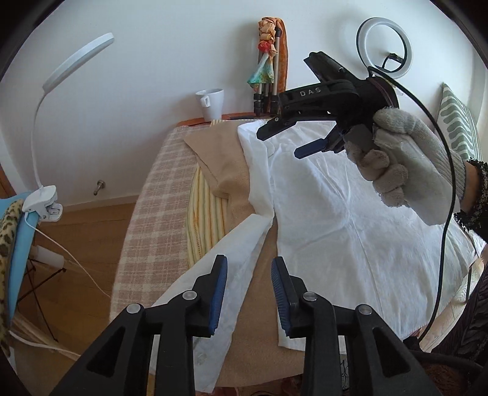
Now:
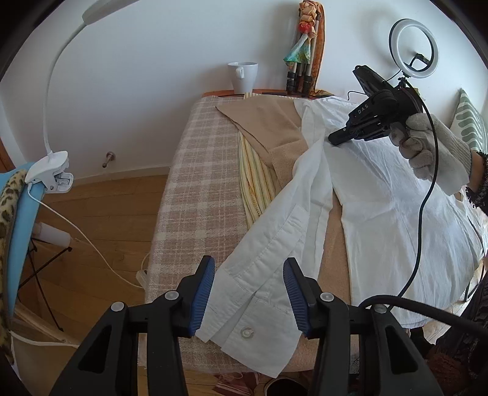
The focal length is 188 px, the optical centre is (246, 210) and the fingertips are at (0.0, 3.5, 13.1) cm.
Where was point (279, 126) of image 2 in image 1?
[232, 154]
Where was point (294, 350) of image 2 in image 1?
[219, 372]
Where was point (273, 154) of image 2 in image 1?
[222, 184]
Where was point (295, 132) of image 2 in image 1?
[244, 159]
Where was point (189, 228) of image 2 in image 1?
[143, 254]
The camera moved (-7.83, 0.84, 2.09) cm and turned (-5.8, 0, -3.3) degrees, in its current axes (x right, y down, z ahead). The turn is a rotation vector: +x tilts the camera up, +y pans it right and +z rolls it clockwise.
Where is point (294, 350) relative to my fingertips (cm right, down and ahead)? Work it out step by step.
In image 1: (219, 372)
Lens distortion: too large to triangulate
Depth ≈ 12.2 cm
Right of the camera ≈ 4.0 cm
Down from the camera ≈ 11.8 cm
Offset = (right, down, depth) − fingertips = (4.0, 11.8, 12.2) − (0.0, 3.5, 13.1) = (4.0, 8.3, -0.9) cm
Would the fingertips close on that exact spot? no
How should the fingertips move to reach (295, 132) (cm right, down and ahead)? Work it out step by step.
In image 1: (244, 159)
Lens distortion: too large to triangulate
Depth ≈ 28.1 cm
Right of the camera ≈ 8.1 cm
Down from the camera ≈ -12.8 cm
Offset = (right, down, depth) − fingertips = (8.1, -12.8, 28.1) − (0.0, 3.5, 13.1) = (8.1, -16.3, 15.0) cm
Would the fingertips close on that exact spot? no
